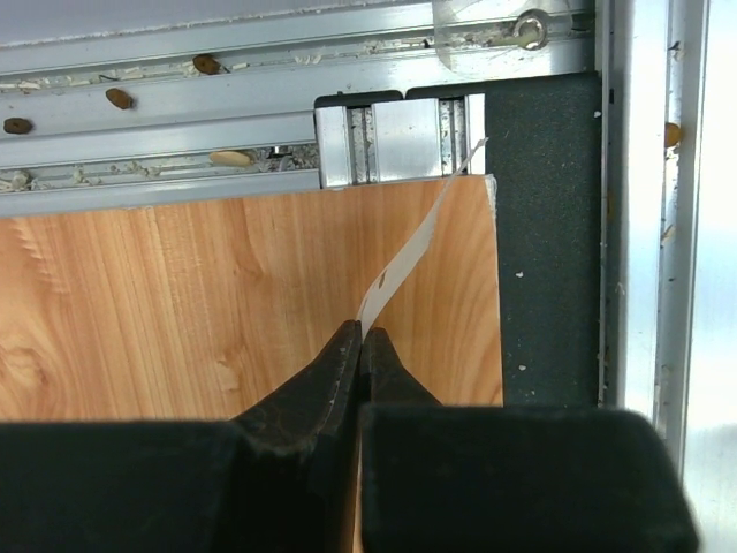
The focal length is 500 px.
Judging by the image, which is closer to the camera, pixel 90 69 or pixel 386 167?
pixel 386 167

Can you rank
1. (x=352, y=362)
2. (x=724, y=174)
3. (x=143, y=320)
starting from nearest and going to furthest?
(x=352, y=362)
(x=724, y=174)
(x=143, y=320)

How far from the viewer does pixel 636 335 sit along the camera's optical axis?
14.4 centimetres

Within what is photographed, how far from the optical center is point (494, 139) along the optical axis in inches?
6.12

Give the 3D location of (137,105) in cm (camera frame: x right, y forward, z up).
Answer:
(-9.4, 20.2, 7.0)

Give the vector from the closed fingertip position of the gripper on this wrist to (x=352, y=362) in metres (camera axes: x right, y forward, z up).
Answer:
(-0.002, -0.041, -0.002)

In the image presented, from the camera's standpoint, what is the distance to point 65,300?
16.7 centimetres

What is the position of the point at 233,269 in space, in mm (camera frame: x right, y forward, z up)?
(-42, 156, 2)

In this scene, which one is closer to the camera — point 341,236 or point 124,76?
point 341,236

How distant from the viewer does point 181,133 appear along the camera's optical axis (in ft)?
0.576

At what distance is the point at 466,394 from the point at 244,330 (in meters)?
0.073

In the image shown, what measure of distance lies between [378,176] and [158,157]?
0.082 meters

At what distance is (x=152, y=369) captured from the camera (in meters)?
0.168

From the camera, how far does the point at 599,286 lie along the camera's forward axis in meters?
0.160

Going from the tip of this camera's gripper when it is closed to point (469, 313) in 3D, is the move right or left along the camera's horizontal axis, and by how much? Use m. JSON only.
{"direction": "right", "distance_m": 0.032}

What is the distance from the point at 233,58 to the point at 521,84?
0.374ft

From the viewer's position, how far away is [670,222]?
13.7 centimetres

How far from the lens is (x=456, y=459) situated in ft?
0.106

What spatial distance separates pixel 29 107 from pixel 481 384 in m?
0.213

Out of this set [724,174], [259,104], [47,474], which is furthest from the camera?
[259,104]

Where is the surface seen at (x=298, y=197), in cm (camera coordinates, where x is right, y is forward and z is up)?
(-2.1, 14.8, 2.4)

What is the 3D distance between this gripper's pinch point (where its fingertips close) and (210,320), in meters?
0.051

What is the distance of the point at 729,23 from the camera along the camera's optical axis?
0.124 meters

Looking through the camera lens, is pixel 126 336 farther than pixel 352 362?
Yes

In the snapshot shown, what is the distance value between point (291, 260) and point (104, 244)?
2.47 inches

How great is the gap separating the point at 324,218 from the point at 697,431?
13.0cm

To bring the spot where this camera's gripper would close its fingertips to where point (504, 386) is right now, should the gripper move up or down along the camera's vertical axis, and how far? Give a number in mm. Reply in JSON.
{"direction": "down", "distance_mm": 21}
